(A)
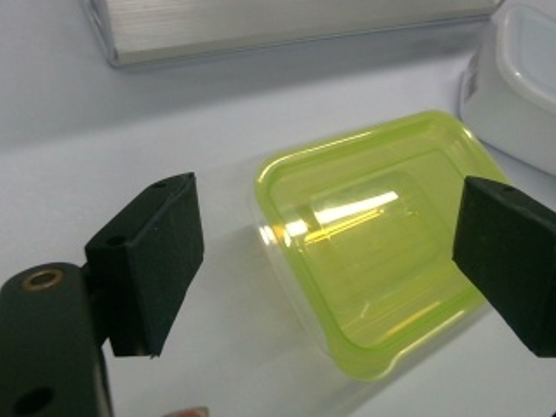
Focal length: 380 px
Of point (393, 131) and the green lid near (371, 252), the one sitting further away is point (393, 131).
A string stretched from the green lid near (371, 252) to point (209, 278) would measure 8.7 centimetres.
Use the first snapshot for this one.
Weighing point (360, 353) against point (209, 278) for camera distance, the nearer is point (360, 353).
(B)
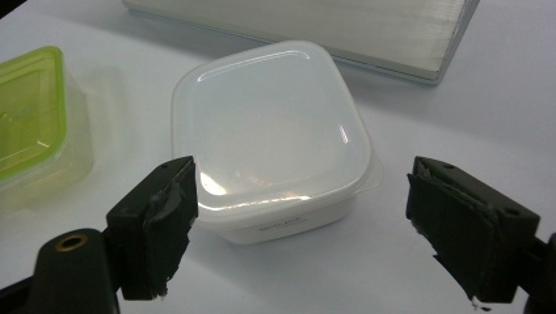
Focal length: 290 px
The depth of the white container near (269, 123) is 17.1 centimetres.
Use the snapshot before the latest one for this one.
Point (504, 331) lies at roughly 23.0 centimetres from the camera.
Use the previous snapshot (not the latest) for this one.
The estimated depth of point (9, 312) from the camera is 6.5 centimetres.
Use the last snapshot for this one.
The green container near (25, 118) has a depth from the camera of 24.1 centimetres.
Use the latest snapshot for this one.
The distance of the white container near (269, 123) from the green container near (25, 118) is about 22.1 centimetres.
